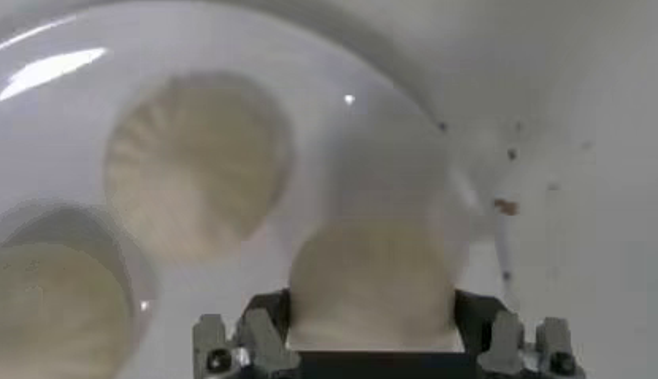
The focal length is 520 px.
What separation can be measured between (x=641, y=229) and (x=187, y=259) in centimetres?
27.5

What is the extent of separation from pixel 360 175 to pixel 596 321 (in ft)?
0.576

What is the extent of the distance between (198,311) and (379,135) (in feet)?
0.440

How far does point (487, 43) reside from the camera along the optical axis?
30.5cm

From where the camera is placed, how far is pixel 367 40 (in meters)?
0.294

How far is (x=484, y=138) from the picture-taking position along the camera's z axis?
0.303 metres

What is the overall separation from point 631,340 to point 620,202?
87 millimetres

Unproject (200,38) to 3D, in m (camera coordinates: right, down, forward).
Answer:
(-0.065, -0.076, 0.263)

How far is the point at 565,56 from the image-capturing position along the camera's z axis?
312 millimetres

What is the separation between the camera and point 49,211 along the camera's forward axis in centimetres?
26.6

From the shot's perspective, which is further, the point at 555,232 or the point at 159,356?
the point at 555,232

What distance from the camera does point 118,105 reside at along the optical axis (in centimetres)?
26.5

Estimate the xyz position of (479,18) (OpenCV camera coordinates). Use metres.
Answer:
(0.090, -0.102, 0.305)

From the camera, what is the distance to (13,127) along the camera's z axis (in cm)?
25.8

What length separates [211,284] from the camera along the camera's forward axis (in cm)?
27.8

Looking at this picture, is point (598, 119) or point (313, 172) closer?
point (313, 172)

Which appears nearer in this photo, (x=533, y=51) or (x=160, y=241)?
(x=160, y=241)
